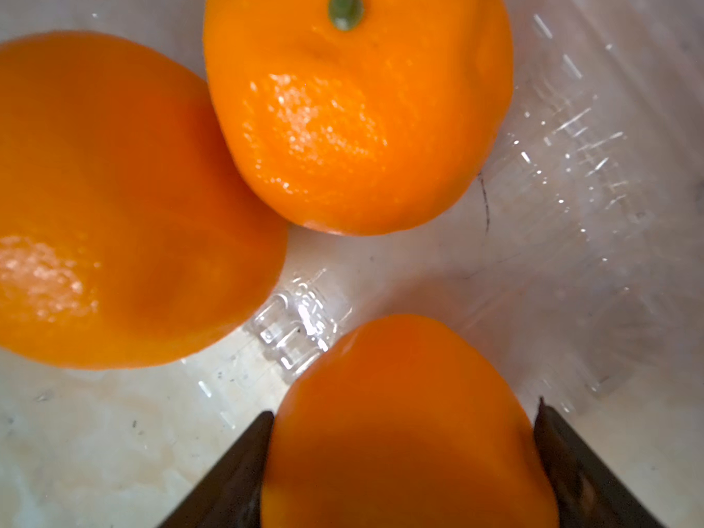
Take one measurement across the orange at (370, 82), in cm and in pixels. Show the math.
True size ~ 6.8 cm
Endpoints: (209, 82), (512, 82)
Apparent size = 512 - 209 = 303 px
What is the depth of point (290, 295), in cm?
13.1
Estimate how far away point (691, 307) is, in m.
0.120
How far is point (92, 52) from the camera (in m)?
0.076
